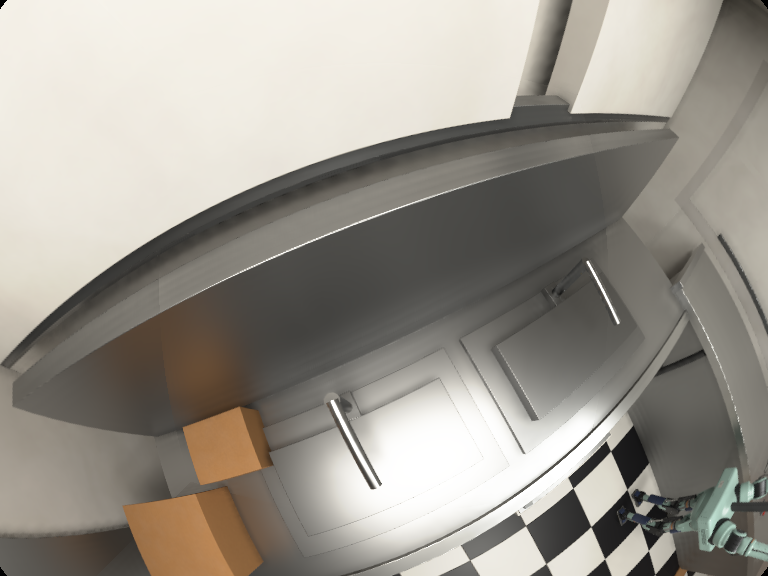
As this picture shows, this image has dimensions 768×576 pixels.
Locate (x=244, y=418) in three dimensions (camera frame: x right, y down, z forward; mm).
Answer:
(-378, 353, 656)

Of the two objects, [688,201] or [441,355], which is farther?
[688,201]

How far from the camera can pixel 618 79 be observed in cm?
37.6

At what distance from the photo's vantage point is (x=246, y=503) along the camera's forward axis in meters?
0.633

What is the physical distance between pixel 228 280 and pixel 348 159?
226 millimetres

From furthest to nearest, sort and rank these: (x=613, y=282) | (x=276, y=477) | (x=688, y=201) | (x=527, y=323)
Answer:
(x=688, y=201) > (x=613, y=282) > (x=527, y=323) > (x=276, y=477)

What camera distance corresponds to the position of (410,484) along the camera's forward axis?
624mm

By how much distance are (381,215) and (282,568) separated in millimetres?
1011

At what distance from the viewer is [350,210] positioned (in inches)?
14.22

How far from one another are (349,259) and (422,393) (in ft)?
1.620

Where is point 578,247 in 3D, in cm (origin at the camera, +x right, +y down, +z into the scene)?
(86.0, -17.9, 105.5)

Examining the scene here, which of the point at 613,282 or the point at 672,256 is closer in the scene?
the point at 613,282

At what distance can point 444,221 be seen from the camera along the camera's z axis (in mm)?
438

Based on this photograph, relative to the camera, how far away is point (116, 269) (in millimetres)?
291

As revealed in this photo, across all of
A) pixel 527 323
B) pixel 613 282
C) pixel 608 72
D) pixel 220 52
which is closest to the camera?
pixel 220 52

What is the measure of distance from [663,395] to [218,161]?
228.3 cm

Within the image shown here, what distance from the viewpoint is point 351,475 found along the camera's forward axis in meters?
0.638

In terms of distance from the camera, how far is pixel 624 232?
3.632 feet

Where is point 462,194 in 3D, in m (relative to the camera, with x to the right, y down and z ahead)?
(0.116, -0.138, 0.397)

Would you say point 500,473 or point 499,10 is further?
point 500,473

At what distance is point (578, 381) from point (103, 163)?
1151 mm

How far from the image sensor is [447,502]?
2.076 ft

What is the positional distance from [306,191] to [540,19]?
2.133 ft
